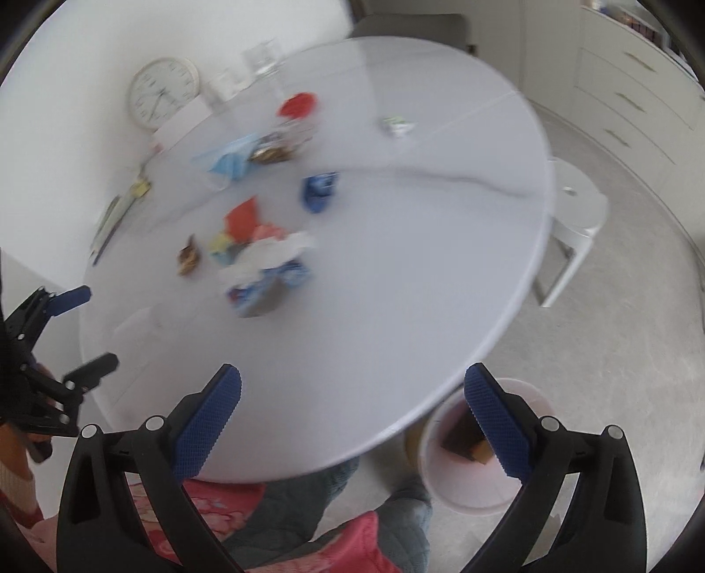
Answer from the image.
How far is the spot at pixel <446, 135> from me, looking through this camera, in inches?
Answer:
About 12.8 inches
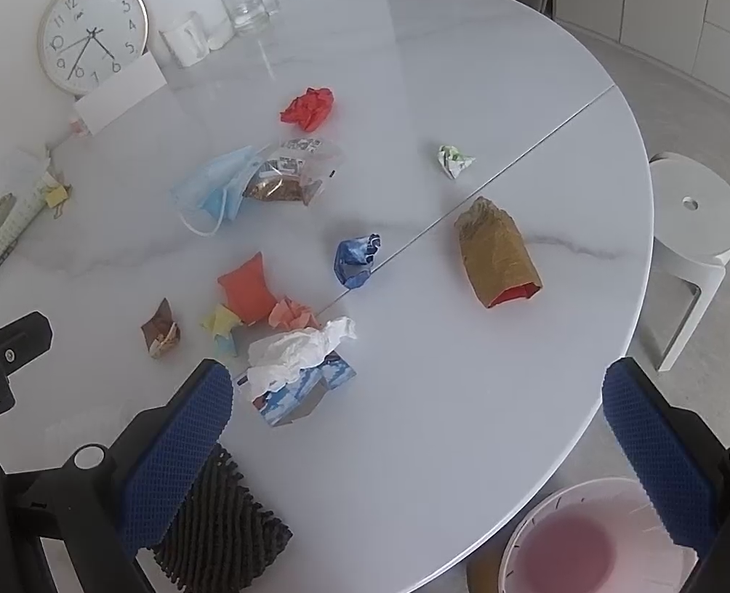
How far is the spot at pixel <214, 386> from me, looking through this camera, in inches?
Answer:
About 4.4 inches
